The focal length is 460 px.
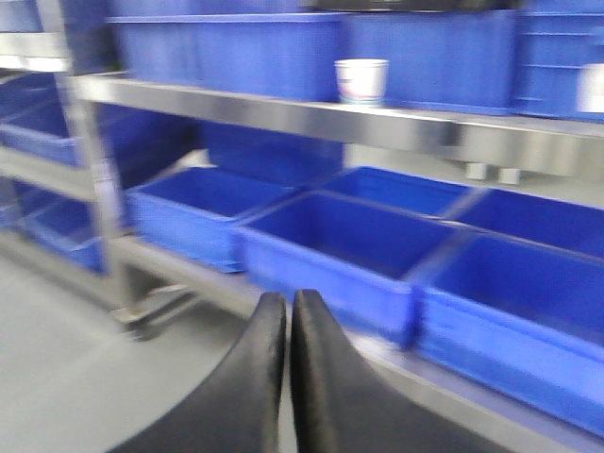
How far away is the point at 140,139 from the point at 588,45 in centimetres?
126.7

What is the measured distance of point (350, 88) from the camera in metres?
0.837

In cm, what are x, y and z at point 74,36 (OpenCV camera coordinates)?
(-59.3, -46.5, 128.5)

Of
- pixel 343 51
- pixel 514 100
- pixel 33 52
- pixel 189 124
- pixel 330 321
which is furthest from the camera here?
pixel 189 124

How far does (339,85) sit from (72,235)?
1.547 m

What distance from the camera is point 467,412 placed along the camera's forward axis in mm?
846

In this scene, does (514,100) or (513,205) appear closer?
(514,100)

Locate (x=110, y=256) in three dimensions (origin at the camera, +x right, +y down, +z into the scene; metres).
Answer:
(-0.583, 0.163, 1.516)

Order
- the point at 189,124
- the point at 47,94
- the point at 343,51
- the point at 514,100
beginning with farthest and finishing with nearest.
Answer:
the point at 47,94 > the point at 189,124 > the point at 343,51 > the point at 514,100

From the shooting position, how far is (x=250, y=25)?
93.7 centimetres

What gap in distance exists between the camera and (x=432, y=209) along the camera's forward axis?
144.3cm

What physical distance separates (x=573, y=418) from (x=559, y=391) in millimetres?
49

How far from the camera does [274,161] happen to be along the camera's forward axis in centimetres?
146.1

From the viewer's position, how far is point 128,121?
149.9 centimetres

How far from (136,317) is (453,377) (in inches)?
41.51

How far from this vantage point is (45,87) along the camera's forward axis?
1916mm

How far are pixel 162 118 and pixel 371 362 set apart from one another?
1069mm

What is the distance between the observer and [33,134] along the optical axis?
60.22 inches

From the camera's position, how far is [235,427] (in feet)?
0.213

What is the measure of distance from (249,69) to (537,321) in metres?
0.829

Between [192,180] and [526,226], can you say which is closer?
[526,226]

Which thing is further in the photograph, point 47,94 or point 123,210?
point 47,94

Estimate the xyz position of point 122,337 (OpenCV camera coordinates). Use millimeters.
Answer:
(-588, 458, 1632)
